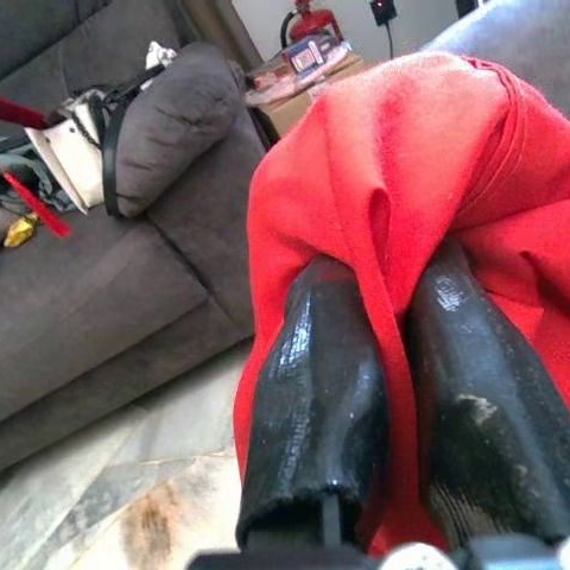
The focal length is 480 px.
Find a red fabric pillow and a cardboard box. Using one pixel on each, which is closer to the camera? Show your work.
Red fabric pillow: at (424, 147), depth ≈ 7.5 cm
Cardboard box: at (286, 112), depth ≈ 90.9 cm
Depths: 7.5 < 90.9
Closer: red fabric pillow
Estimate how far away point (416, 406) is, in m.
0.06
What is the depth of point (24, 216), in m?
0.90
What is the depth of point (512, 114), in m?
0.08
